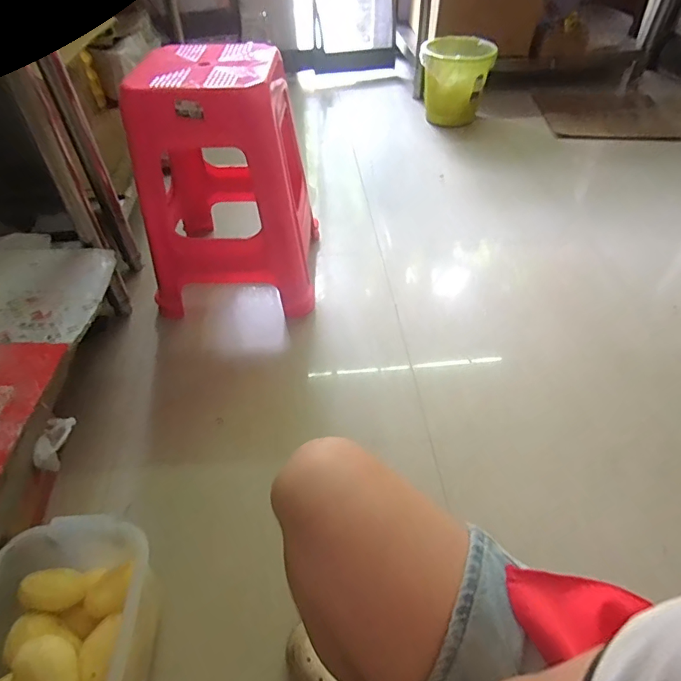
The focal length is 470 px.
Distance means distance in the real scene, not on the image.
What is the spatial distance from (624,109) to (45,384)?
2.353 metres

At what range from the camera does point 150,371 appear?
1.076m

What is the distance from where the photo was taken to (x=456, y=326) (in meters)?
1.160

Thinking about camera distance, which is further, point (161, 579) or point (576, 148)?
point (576, 148)

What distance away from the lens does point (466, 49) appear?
1.824 meters

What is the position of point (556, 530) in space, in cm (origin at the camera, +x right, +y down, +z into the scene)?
(37.4, 32.9, 81.0)

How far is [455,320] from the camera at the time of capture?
3.847 feet

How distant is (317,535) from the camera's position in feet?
1.312

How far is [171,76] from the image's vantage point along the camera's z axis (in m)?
0.883

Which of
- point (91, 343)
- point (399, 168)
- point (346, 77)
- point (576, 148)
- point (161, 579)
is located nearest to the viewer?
point (161, 579)

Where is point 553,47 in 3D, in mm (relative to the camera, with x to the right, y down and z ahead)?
(953, -1308, 2093)

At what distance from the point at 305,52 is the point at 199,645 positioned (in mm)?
2434

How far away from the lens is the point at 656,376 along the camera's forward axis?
1.026 metres

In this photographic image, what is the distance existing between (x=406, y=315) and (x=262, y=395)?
418mm

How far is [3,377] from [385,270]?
2.953 ft

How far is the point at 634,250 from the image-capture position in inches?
51.60

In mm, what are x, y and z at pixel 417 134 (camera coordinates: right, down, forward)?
(302, -813, 1845)

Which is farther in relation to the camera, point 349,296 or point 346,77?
point 346,77

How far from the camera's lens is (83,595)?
629 mm

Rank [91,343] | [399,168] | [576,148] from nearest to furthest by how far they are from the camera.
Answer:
[91,343] < [399,168] < [576,148]

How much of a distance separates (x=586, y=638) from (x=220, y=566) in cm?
62.4

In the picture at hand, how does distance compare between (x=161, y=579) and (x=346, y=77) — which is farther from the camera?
(x=346, y=77)

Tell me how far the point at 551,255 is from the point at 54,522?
131.3 cm
